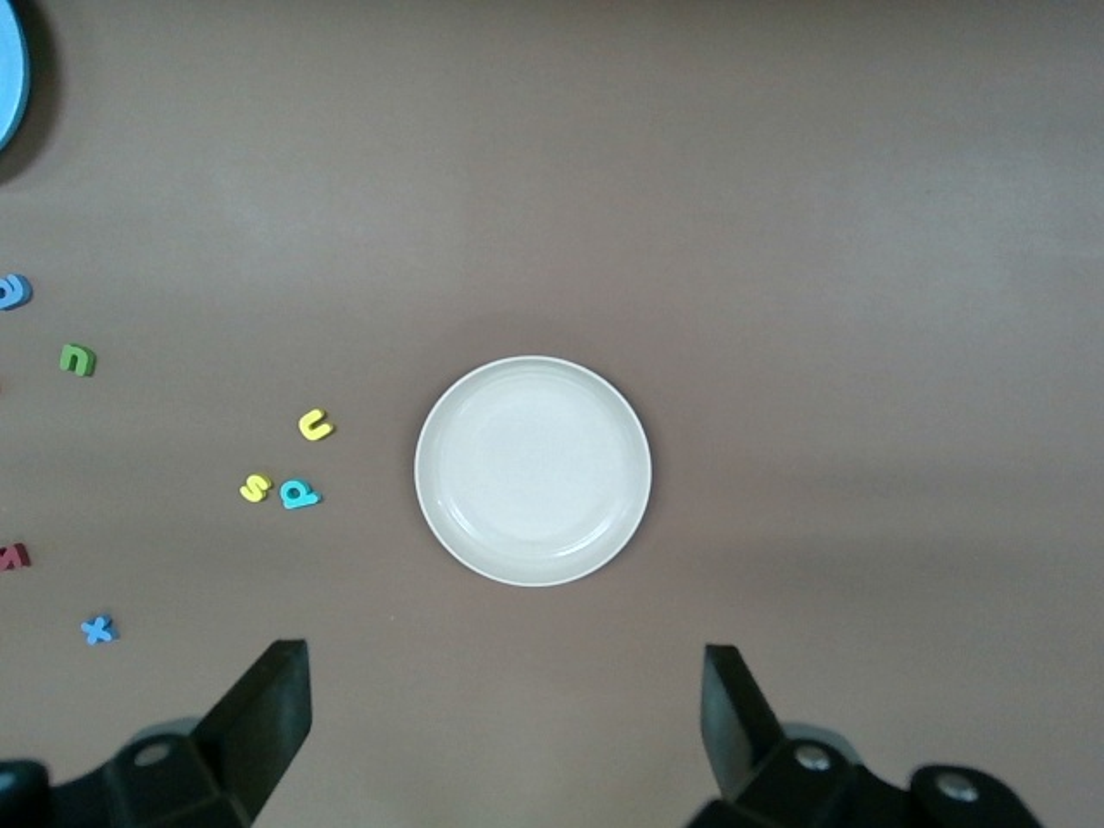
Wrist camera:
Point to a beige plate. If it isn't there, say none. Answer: (533, 470)
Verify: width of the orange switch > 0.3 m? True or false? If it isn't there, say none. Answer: none
